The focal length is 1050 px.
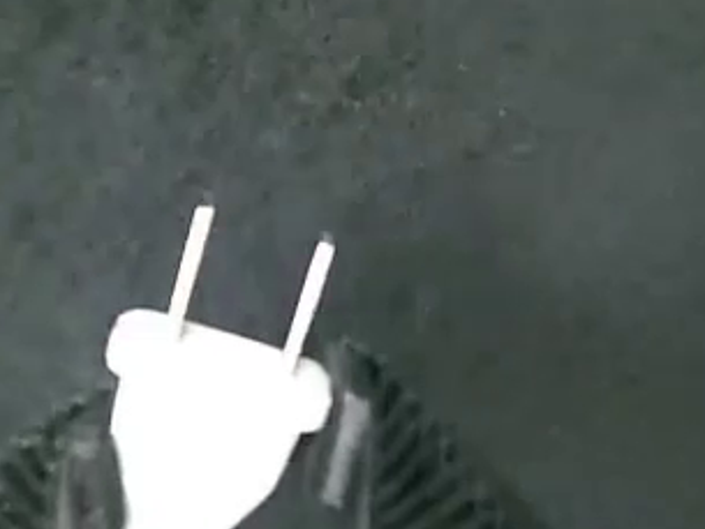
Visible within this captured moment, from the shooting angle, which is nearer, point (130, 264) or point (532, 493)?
point (130, 264)

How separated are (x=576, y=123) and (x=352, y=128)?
0.107ft

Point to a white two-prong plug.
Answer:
(204, 419)

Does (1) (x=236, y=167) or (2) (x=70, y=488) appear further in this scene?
(1) (x=236, y=167)

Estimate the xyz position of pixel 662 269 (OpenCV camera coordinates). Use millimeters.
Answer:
(47, 1, 165)

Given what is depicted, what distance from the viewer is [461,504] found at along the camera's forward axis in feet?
0.343

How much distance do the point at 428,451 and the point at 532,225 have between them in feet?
0.188

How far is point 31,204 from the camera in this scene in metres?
0.149

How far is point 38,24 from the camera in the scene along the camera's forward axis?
14.2 cm

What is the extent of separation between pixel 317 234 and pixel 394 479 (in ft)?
0.181

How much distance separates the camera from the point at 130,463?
11.8 cm

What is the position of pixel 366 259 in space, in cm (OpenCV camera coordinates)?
(0.2, -0.1, 15.8)

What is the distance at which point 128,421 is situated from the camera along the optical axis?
118 mm

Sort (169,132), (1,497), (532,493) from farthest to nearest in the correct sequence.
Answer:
(532,493), (169,132), (1,497)

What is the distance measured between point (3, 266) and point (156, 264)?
0.022 meters

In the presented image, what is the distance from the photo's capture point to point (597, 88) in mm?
155

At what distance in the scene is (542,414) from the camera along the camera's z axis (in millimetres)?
171

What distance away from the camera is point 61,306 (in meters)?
0.154
